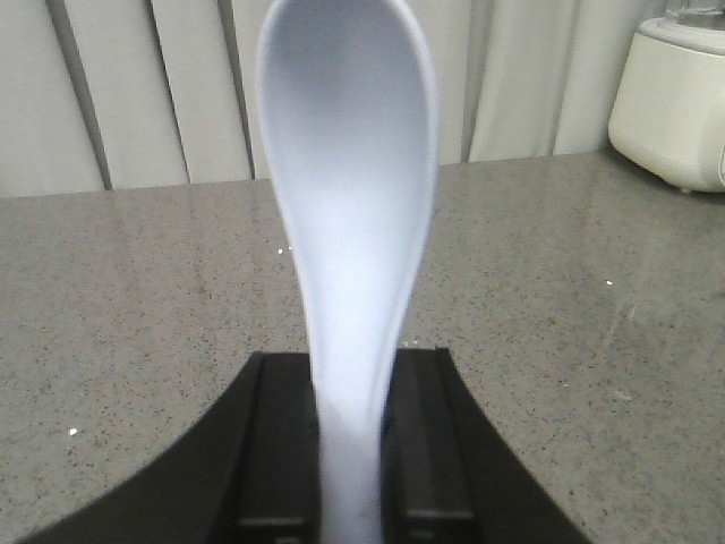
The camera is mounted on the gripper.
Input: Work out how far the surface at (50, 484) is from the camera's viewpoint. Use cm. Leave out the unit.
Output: 35.4
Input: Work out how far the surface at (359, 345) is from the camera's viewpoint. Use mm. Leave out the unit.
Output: 100
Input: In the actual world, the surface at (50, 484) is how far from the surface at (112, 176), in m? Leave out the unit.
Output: 0.434
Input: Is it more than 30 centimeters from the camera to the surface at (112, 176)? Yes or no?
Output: yes
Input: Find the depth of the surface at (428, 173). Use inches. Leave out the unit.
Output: 4.0
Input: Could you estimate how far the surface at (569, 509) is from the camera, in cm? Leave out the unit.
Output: 33.7
